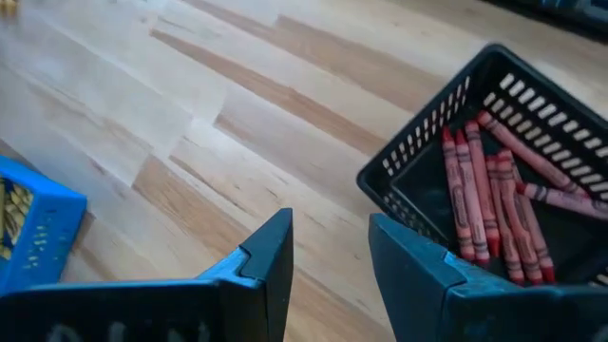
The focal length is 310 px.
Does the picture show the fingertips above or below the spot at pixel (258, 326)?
Above
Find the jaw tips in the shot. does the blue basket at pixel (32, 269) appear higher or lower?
Lower
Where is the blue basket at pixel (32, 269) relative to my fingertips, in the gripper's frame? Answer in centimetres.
Left 24.7 centimetres, down 11.4 centimetres and forward 11.8 centimetres
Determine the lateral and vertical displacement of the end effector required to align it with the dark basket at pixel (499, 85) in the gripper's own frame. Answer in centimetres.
Right 10.6 centimetres and up 3.9 centimetres
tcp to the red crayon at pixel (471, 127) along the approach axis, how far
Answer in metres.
Around 0.114 metres
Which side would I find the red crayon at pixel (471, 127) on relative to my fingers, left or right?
Right
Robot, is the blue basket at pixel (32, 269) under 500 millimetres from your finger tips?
Yes
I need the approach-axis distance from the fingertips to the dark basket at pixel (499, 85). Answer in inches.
Around 3.9 inches
